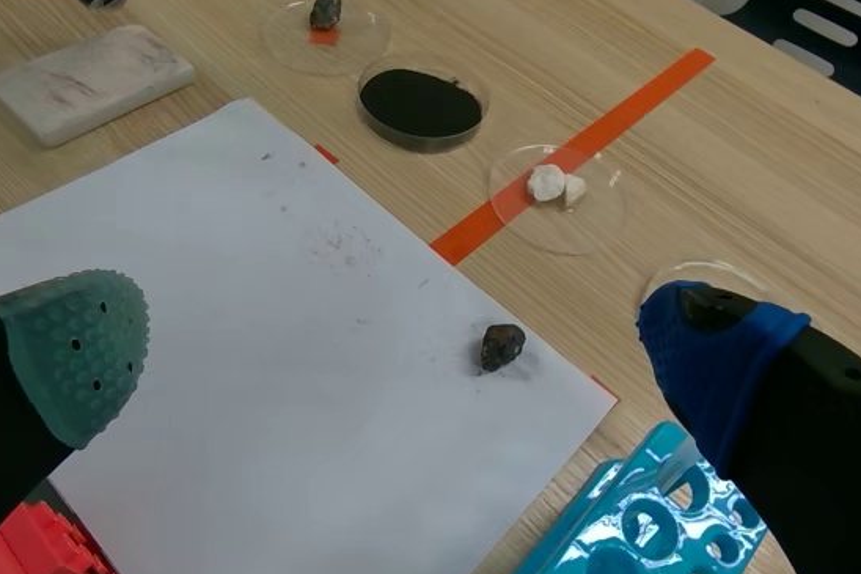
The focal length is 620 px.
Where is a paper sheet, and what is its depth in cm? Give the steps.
Location: (256, 368)
Opposite edges: (96, 536), (378, 205)
Size in the image = √((378 - 96)² + (536 - 205)²) = 435 px
True size ≈ 21.1 cm
Depth = focal length × true size / size in the image = 620 × 21.1 / 435 = 30.1 cm
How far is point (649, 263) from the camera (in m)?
0.365
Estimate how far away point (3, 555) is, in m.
0.197
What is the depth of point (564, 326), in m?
0.332
